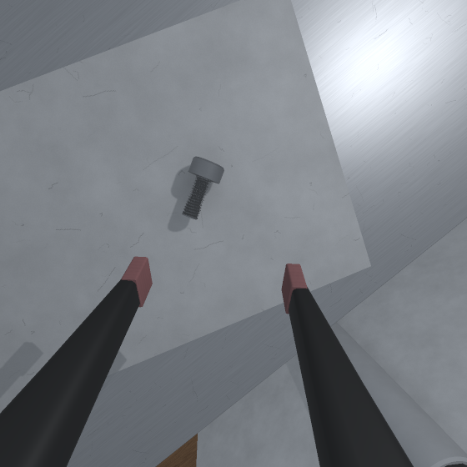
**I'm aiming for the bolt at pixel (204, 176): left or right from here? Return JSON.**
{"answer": "left"}

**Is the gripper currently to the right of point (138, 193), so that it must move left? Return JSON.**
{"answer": true}

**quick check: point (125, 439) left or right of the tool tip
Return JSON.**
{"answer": "left"}

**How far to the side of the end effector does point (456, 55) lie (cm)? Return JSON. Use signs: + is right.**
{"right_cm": 22.5}

